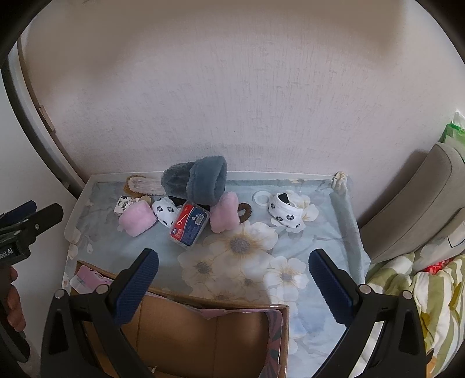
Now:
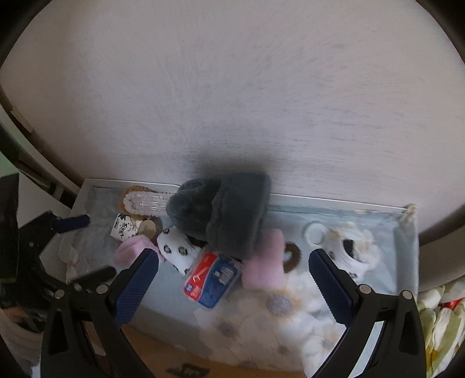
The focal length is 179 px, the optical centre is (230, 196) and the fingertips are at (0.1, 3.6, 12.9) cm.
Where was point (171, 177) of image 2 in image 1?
[162, 165]
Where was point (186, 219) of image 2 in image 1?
[173, 184]
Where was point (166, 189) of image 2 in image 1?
[157, 175]
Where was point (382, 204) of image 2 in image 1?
[313, 173]
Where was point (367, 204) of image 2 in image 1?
[300, 174]
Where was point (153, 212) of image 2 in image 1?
[149, 191]
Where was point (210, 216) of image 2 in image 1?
[188, 179]
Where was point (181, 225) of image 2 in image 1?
[170, 189]
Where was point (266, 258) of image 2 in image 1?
[227, 208]
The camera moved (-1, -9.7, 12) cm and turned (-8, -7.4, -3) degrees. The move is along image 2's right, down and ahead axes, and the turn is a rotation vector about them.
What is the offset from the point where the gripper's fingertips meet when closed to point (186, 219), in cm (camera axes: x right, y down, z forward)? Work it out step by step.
Match in image 1: (173, 184)
Lens distortion: small
Without the rotation = (173, 184) rotated by (8, 7.4, 3) degrees = (198, 157)
Disparity in y = 157 - 219 = -62 px
Pixels from centre = 157 - 196 = -39 px
Depth = (focal length * move down - pixels from centre * move ahead) / disparity = (179 * (-9.7) - (-39) * 12) / (-62) = (-1736.3 - (-468)) / (-62) = -1268.3 / (-62) = 20.5 cm
Right of the camera: about -5.3 cm
Down from the camera: about 2.7 cm
From the fingertips = (right, down, depth) - fingertips = (-5.3, 2.7, 20.5) - (0.1, 3.6, 12.9) = (-5.4, -0.9, 7.6) cm
Is that point where the fingertips would close? no
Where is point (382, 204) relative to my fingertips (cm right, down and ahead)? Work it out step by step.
Match in image 1: (313, 173)
Lens distortion: too large to triangulate
Estimated depth: about 18.3 cm
Right of the camera: about 21.1 cm
Down from the camera: about 1.0 cm
From the fingertips = (right, down, depth) - fingertips = (21.1, 1.0, 18.3) - (0.1, 3.6, 12.9) = (21.0, -2.6, 5.4) cm
Is that point where the fingertips would close? no
